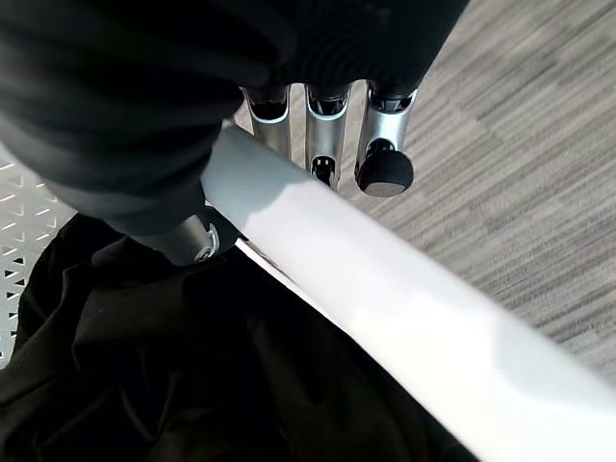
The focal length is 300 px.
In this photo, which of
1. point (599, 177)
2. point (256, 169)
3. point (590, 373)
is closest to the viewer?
point (590, 373)

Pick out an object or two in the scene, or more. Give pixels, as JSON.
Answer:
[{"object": "black cloth", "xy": [144, 366]}]

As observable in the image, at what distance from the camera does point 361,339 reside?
75mm

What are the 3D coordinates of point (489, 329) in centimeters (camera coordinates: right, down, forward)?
(4.0, 1.7, 6.2)

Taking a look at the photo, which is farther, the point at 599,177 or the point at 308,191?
the point at 599,177

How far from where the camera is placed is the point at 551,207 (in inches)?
21.53

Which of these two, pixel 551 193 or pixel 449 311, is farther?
pixel 551 193

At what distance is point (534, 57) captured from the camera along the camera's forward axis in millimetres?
591

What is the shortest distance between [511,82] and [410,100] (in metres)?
0.698

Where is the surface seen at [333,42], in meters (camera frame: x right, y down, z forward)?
(0.008, -0.042, 0.064)

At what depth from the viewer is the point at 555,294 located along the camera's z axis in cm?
53.0

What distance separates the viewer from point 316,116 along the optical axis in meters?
0.116

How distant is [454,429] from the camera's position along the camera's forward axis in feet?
0.214

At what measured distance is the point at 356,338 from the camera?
0.077 m

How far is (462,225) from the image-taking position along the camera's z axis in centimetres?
62.7

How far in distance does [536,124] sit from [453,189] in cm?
17.8

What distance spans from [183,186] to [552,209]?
686mm

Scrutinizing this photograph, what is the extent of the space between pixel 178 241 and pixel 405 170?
0.284 ft
